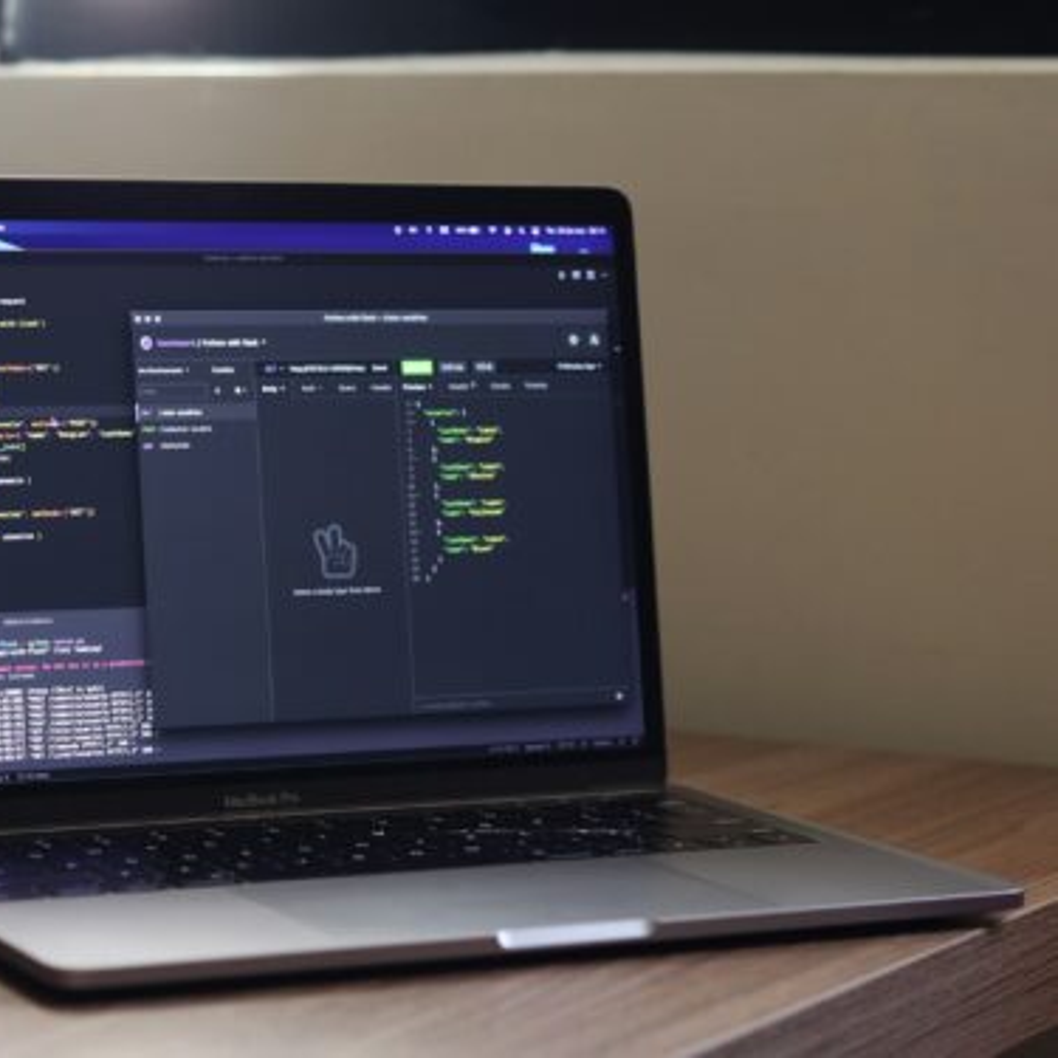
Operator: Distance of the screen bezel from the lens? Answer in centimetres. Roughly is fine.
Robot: Around 126 centimeters.
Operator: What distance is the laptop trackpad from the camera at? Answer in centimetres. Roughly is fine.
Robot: Around 115 centimeters.
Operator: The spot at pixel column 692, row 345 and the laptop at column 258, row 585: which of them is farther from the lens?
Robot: The spot at pixel column 692, row 345.
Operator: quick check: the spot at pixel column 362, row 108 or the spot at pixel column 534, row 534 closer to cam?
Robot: The spot at pixel column 534, row 534.
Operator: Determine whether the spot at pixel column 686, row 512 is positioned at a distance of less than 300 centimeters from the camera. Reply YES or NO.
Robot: YES.
